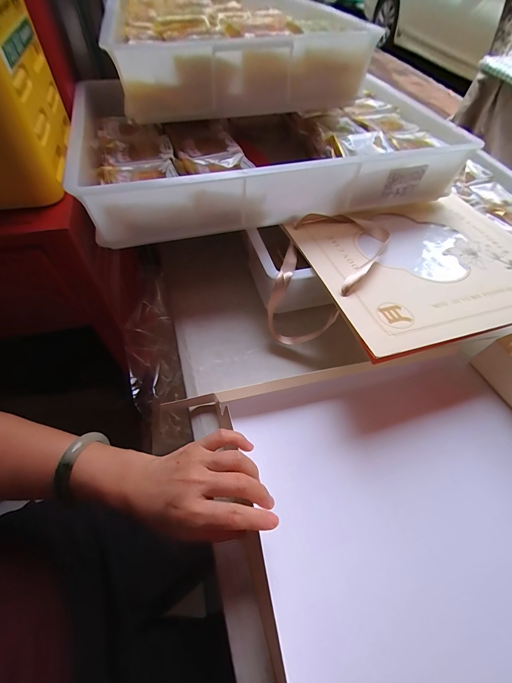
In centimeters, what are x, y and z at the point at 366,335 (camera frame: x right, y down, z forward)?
(12.7, -0.7, 34.5)

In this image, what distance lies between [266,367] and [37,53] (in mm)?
588

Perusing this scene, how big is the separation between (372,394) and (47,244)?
1.581 ft

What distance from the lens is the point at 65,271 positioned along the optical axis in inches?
16.80

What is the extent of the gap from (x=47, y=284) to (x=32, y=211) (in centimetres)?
9.5

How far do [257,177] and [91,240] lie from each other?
0.806ft

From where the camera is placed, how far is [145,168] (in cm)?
44.2

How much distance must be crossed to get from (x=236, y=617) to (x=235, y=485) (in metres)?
0.14

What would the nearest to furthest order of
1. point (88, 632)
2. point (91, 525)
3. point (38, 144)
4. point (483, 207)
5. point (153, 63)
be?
point (88, 632)
point (38, 144)
point (91, 525)
point (153, 63)
point (483, 207)

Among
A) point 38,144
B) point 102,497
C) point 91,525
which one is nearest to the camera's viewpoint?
point 102,497

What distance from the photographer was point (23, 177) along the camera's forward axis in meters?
0.40

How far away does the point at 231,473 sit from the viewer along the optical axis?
0.26m

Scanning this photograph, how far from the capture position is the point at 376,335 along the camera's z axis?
34.5 centimetres

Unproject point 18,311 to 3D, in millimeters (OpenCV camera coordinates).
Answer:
(-357, -46, 449)

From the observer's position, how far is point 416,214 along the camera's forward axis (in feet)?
1.72

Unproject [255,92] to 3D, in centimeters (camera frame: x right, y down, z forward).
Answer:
(-0.1, -40.4, 48.7)

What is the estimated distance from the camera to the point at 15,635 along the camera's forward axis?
277mm

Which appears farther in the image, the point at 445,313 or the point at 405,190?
the point at 405,190

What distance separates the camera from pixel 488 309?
38.1cm

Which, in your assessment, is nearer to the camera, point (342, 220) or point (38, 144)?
point (38, 144)

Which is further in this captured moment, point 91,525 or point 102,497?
point 91,525

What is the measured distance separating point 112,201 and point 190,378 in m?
0.24

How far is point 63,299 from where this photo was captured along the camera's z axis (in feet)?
1.48
